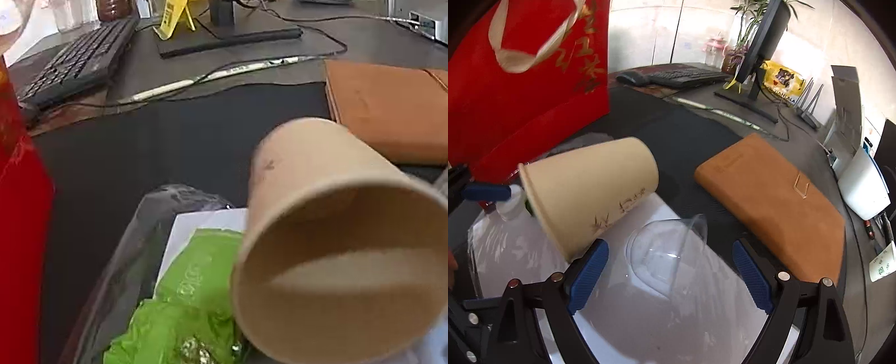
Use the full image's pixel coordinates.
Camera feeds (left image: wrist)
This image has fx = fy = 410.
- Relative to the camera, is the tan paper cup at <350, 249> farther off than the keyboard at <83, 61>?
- no
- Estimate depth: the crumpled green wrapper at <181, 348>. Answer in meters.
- 0.123 meters
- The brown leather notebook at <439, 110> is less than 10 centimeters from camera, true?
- no
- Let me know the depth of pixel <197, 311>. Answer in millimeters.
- 136 millimeters
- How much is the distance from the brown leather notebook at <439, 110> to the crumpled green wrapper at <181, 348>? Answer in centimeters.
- 24.3 centimeters
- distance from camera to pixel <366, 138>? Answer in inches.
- 9.4 inches
